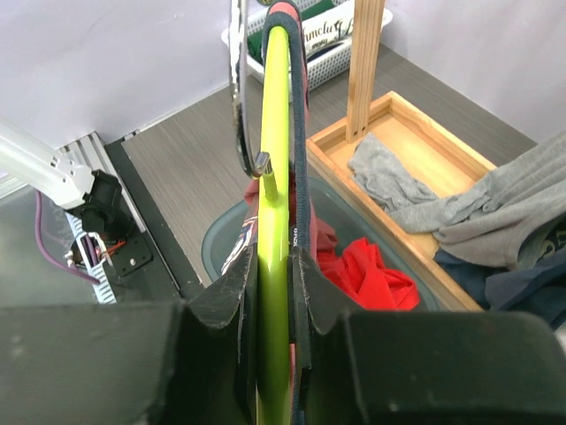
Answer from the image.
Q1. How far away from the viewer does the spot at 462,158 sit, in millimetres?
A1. 655

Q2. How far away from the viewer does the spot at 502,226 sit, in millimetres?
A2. 387

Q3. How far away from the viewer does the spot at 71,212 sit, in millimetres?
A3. 558

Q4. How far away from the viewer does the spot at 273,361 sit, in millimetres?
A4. 110

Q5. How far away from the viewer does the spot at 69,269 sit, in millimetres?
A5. 627

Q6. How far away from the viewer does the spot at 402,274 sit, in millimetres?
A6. 492

